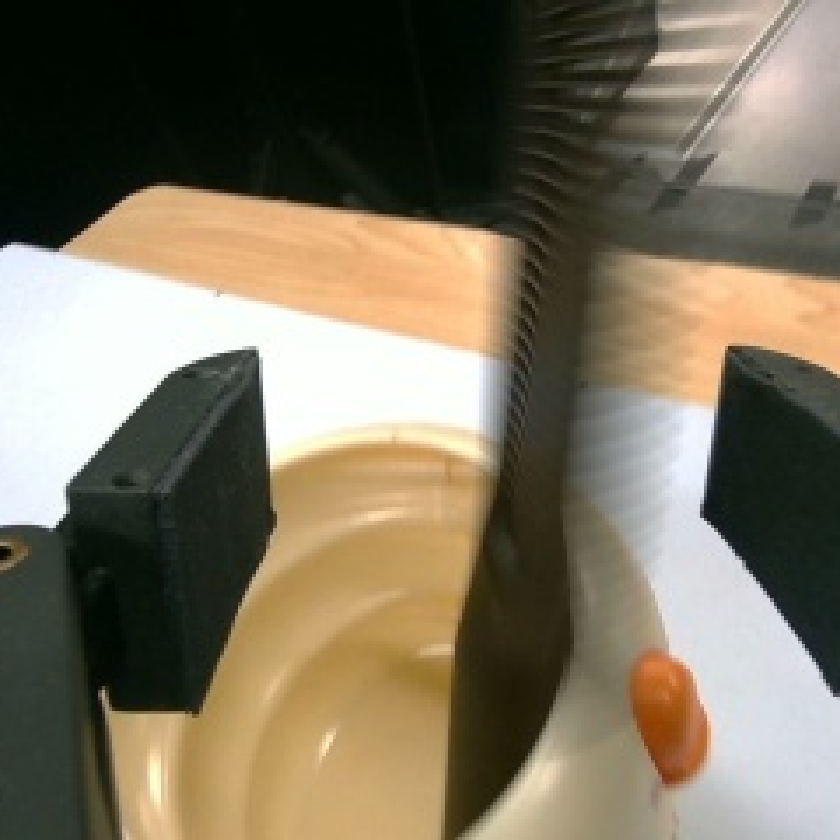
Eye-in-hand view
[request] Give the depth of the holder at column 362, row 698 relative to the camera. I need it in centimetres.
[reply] 20.0 cm
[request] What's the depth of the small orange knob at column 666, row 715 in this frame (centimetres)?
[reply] 10.8 cm
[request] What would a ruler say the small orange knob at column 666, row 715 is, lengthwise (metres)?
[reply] 0.020 m
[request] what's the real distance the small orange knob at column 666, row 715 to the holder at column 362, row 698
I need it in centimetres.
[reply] 11.0 cm
